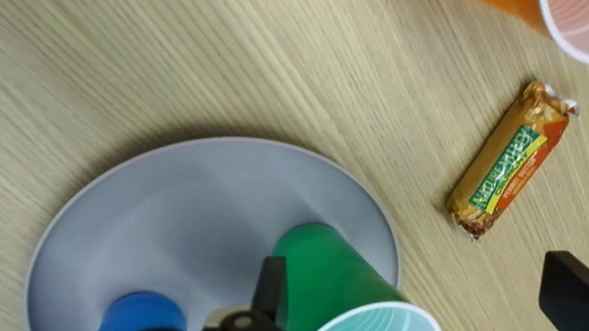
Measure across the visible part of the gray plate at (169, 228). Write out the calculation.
Real size ≈ 23.1 cm
Edges: (26, 294), (365, 189)
Size in pixels = sqrt((365 - 26)^2 + (294 - 189)^2) = 355 px
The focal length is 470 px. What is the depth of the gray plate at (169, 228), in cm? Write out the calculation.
Distance = focal length * real size / size in pixels = 470 * 23.1 / 355 = 30.6 cm
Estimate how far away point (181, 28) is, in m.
0.264
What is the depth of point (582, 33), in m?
0.223
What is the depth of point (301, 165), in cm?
31.5
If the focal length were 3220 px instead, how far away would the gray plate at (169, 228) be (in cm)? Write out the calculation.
Distance = focal length * real size / size in pixels = 3220 * 23.1 / 355 = 209.5 cm
